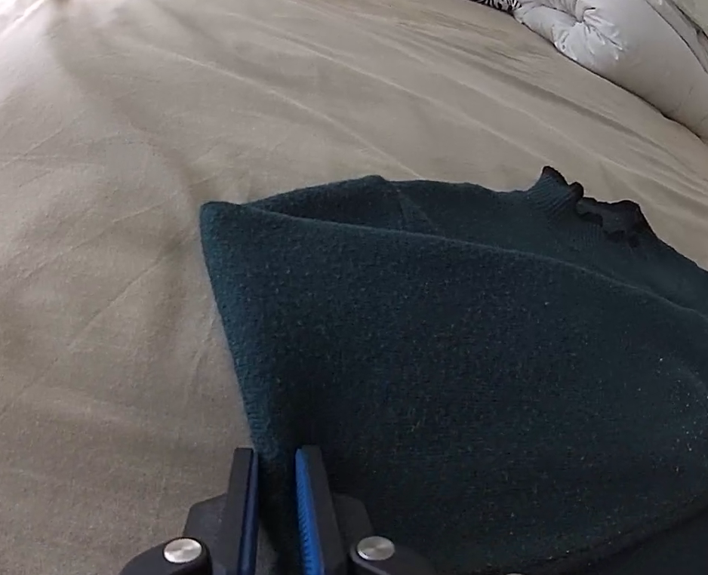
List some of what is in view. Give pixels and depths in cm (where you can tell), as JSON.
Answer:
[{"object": "dark teal knit sweater", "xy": [482, 363], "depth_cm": 15.8}, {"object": "beige bed", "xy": [7, 272], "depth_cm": 13.4}, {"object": "bundled white duvet", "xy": [626, 16]}]

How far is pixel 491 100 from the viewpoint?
16.99 inches

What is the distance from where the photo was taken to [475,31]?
0.798m

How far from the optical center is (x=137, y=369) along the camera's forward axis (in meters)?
0.129

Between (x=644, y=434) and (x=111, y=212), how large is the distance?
245 millimetres

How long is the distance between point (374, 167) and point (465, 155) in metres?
0.091

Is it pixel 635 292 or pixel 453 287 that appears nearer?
pixel 453 287

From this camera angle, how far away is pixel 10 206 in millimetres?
156

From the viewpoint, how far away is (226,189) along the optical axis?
203 mm

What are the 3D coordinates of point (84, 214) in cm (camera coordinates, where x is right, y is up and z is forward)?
(-10.9, 3.3, 16.5)

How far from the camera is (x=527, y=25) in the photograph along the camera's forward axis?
1.194 meters

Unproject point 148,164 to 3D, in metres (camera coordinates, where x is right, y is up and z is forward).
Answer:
(-0.095, 0.061, 0.199)

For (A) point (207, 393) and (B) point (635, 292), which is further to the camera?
(B) point (635, 292)

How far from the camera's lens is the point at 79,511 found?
0.094 m

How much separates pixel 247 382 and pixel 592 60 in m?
1.200

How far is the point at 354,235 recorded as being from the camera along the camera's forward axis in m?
0.179

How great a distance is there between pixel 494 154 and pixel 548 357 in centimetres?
21.1

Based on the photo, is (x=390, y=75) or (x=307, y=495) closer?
(x=307, y=495)
